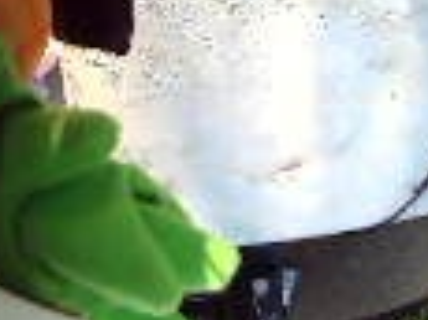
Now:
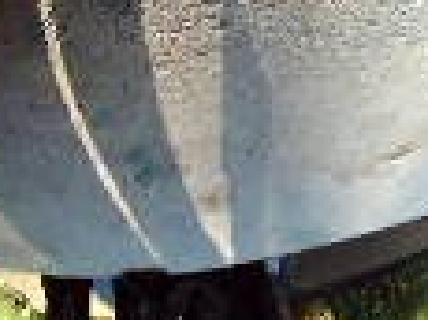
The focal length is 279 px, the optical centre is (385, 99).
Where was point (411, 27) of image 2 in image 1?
[263, 77]
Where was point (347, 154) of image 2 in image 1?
[249, 161]
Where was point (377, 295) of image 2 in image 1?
out of view
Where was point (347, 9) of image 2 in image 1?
[219, 72]
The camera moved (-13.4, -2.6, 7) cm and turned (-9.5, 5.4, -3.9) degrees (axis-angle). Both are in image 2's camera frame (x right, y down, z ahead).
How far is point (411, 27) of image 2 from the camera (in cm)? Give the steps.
Same point in image 1: (263, 77)
Lens distortion: too large to triangulate
Depth by eye ≈ 13.9 cm
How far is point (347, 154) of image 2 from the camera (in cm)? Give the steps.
Same point in image 1: (249, 161)
Lens distortion: too large to triangulate
Depth by eye ≈ 17.5 cm
